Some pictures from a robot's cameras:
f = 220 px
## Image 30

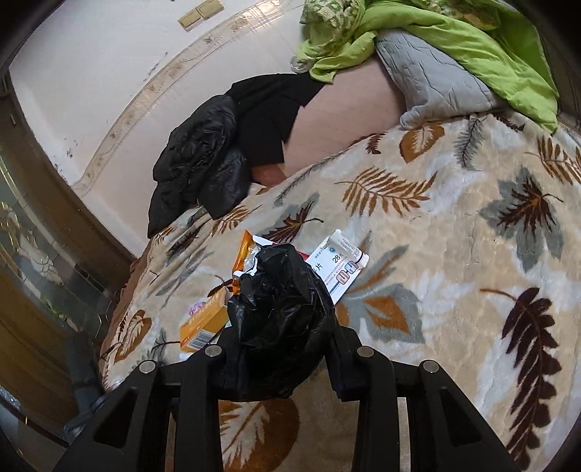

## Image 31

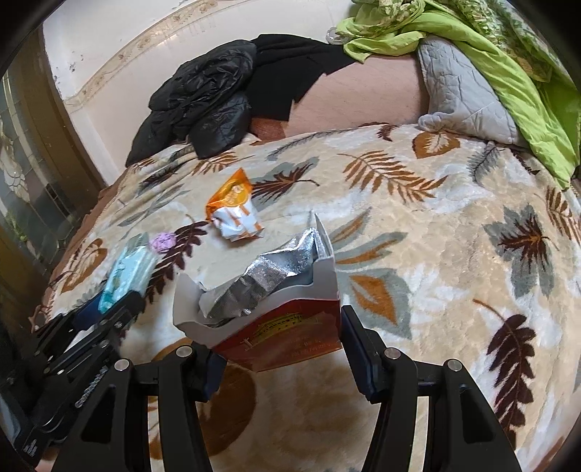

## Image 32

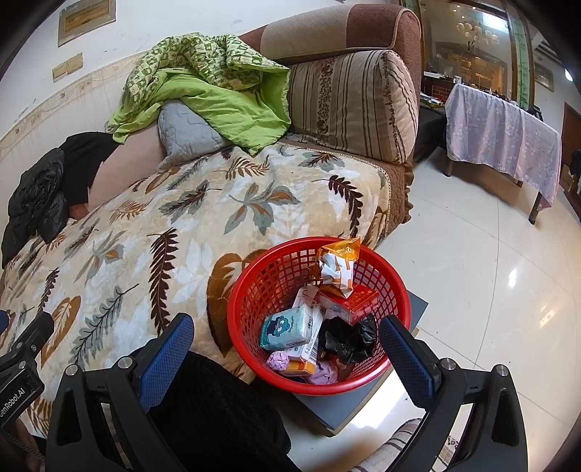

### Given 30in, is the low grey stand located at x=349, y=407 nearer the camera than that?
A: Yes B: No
A

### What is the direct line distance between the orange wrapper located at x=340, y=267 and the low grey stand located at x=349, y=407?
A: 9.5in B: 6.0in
A

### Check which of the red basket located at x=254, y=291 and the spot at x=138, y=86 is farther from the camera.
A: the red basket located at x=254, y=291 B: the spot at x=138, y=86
B

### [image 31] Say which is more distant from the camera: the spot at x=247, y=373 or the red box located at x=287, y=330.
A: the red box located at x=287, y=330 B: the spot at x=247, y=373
B

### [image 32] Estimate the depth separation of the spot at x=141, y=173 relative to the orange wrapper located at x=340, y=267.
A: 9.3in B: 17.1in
B

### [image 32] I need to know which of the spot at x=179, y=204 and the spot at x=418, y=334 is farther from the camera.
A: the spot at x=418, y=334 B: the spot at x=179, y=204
A

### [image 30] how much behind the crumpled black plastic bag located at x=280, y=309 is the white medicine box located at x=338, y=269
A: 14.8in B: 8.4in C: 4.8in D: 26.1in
C

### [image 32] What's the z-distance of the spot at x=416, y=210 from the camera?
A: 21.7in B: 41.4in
B

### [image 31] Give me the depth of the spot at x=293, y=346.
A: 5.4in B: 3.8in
B

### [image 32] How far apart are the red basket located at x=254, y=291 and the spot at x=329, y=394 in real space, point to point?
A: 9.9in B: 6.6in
B

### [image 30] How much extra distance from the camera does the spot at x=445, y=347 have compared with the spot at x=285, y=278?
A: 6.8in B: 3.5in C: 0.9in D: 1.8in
C

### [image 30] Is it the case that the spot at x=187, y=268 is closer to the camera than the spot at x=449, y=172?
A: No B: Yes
A

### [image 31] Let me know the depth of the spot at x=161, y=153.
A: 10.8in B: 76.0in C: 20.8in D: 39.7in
C

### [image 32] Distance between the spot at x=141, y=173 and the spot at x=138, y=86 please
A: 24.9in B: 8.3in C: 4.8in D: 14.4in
D

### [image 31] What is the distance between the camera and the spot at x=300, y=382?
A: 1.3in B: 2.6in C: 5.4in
C

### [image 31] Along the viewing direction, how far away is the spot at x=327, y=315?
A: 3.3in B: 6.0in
A

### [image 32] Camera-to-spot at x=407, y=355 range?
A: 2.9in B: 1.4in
A

